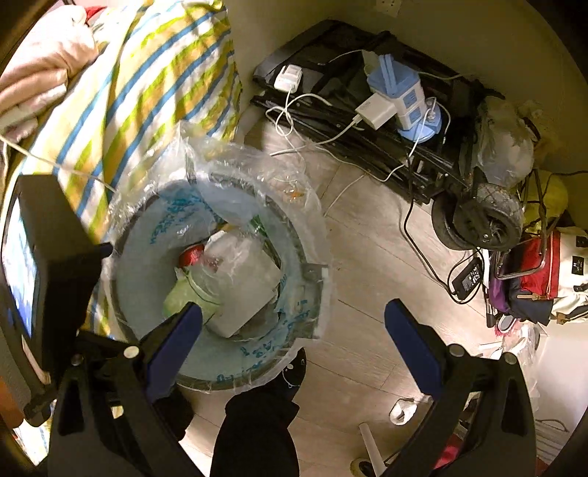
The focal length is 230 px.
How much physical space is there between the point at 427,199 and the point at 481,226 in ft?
0.527

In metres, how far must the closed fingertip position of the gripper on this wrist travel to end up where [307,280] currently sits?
0.094

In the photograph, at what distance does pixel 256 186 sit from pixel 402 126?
1.132ft

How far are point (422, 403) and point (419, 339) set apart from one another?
2.289 feet

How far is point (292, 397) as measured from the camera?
1.429 feet

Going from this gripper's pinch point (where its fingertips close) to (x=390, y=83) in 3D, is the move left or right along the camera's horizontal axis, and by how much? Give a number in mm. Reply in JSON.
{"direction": "right", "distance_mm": 167}

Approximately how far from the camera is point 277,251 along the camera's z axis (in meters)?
0.269

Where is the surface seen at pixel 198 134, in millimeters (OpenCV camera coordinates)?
(-117, -137, 242)

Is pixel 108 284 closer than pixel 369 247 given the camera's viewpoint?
Yes

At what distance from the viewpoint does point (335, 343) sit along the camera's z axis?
1.665 feet

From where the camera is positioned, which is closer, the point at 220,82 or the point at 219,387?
the point at 219,387

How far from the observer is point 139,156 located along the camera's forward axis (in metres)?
0.235

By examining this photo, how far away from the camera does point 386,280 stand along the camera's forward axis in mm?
530

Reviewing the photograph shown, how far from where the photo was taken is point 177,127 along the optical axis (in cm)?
21.6

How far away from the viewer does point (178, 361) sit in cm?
8.0

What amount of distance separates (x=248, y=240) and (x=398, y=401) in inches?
24.20

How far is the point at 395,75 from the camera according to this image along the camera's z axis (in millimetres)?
272

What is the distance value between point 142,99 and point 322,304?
1.042ft

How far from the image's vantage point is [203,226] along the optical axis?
349mm

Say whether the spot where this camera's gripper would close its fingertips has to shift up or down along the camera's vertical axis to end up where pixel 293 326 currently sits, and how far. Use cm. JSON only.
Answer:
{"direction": "down", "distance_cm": 4.9}

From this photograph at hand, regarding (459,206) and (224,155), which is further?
(459,206)

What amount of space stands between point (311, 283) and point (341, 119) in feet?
1.180

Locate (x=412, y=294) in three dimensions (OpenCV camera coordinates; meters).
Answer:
(0.322, 0.139, 0.525)

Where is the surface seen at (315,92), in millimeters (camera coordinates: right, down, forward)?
(54, -332, 414)

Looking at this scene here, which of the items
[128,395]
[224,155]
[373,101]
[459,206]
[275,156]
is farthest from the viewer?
[275,156]

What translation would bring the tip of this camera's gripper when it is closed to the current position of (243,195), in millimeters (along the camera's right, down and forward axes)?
(-54, -88, 111)

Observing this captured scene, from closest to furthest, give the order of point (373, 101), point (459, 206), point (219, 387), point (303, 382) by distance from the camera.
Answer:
point (219, 387), point (373, 101), point (459, 206), point (303, 382)
